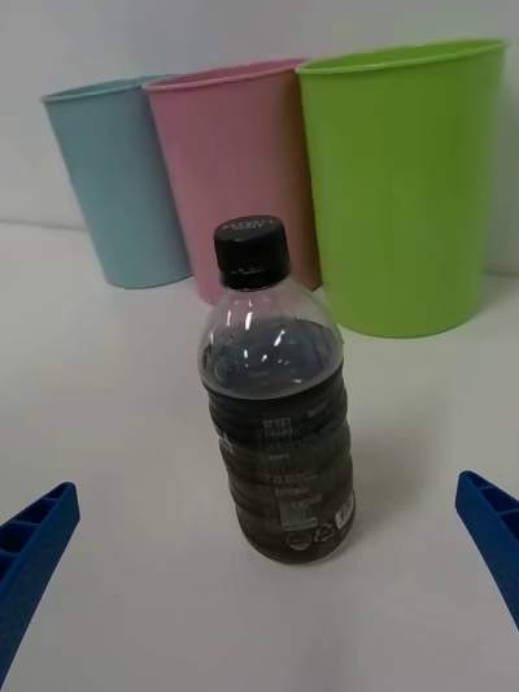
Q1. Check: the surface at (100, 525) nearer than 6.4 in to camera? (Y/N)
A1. N

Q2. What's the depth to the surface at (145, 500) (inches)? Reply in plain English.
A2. Roughly 13.2 in from the viewpoint.

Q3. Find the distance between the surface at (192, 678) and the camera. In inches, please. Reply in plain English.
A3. I'd say 9.3 in.

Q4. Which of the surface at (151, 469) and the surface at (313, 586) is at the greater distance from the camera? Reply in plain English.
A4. The surface at (151, 469), it's more distant.

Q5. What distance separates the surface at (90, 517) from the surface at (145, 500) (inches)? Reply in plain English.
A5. approx 1.4 in

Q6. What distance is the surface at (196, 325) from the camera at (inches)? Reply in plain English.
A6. Its depth is about 20.9 in.

